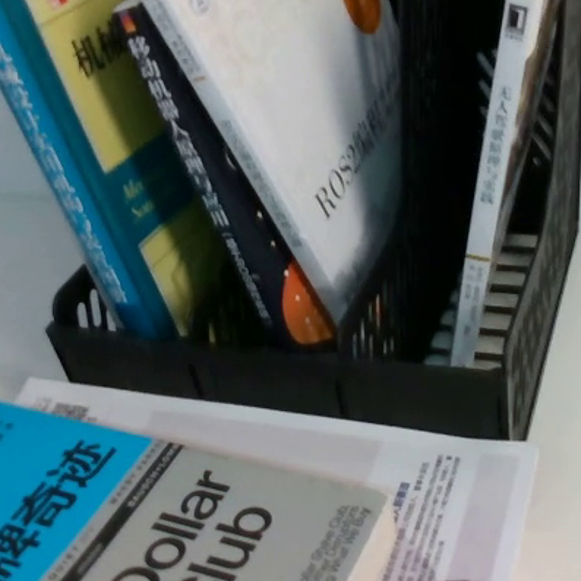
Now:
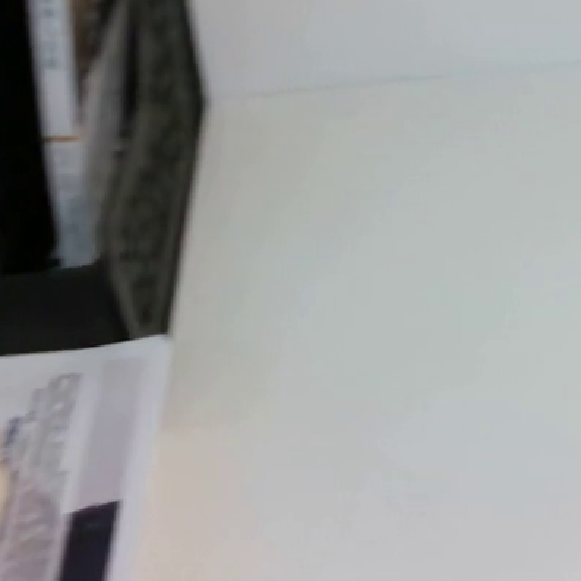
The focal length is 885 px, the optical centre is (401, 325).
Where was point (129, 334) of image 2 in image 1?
[508, 434]
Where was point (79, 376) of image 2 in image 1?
[458, 461]
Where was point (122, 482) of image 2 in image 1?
[492, 567]
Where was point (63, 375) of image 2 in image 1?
[446, 456]
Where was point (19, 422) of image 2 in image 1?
[408, 487]
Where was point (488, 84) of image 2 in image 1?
out of view
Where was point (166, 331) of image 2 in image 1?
[523, 434]
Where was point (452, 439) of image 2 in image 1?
out of view
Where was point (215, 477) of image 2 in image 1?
[555, 579]
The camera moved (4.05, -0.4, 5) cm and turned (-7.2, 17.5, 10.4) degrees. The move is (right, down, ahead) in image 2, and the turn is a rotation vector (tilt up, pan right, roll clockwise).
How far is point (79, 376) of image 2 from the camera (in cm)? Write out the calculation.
Same point in image 1: (458, 461)
Lens distortion: small
Without the rotation = (458, 461) rotated by (7.2, -17.5, -10.4) degrees = (200, 363)
Disparity in x = 200 - 79 = 121 px
Pixels from centre = 200 - 401 = -201 px
Depth = (focal length × move right - pixels from centre × move ahead) / disparity = (885 × 4.05 - (-201) × 5) / 121 = (3584.25 - (-1005)) / 121 = 4589.25 / 121 = 37.9 cm
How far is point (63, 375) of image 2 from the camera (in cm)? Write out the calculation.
Same point in image 1: (446, 456)
Lens distortion: small
Without the rotation = (446, 456) rotated by (7.2, -17.5, -10.4) degrees = (186, 360)
Disparity in x = 186 - 63 = 123 px
Pixels from centre = 186 - 401 = -215 px
Depth = (focal length × move right - pixels from centre × move ahead) / disparity = (885 × 4.05 - (-215) × 5) / 123 = (3584.25 - (-1075)) / 123 = 4659.25 / 123 = 37.9 cm
